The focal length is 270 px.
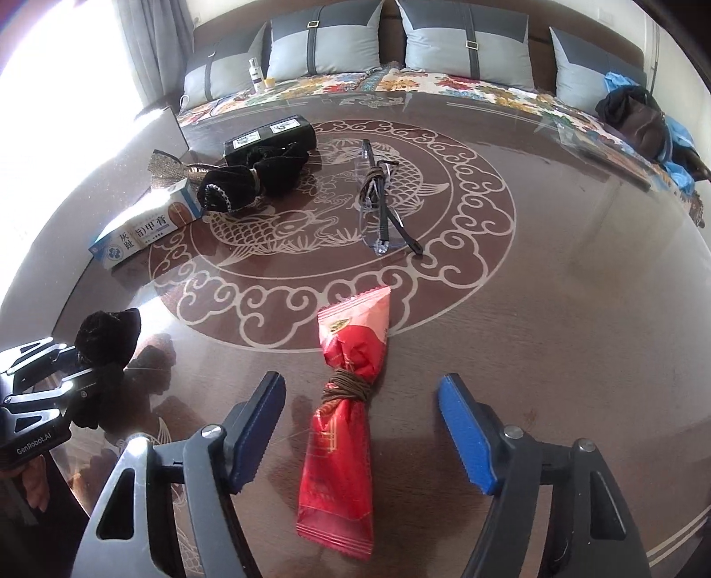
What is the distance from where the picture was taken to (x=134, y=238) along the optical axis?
0.20 meters

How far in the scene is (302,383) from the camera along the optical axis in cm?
13.7

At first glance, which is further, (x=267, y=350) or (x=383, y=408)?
(x=267, y=350)

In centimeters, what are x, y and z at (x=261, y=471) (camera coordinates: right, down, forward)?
(-4.9, 8.3, 11.3)

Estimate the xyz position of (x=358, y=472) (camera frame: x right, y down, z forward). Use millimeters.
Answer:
(0, 64, 91)

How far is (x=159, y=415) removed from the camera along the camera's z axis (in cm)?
12.9

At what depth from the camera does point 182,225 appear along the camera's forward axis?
0.742 feet

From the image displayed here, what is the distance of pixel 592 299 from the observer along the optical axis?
0.14 meters

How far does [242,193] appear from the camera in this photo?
19.1 centimetres

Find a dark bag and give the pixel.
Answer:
(635, 118)

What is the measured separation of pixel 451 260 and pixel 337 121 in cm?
29.2

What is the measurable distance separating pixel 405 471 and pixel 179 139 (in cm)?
55.3

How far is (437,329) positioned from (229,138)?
0.44 metres

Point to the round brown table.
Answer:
(555,311)

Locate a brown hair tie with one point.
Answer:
(349, 384)

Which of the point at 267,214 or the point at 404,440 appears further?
the point at 267,214

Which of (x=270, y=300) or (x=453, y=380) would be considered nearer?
(x=453, y=380)

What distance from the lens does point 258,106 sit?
45.9 centimetres

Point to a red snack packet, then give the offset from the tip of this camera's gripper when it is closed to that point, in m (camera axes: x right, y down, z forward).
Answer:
(347,422), offset (-0.006, 0.010, -0.027)

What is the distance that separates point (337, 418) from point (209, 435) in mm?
51

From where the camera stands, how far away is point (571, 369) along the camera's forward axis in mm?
122
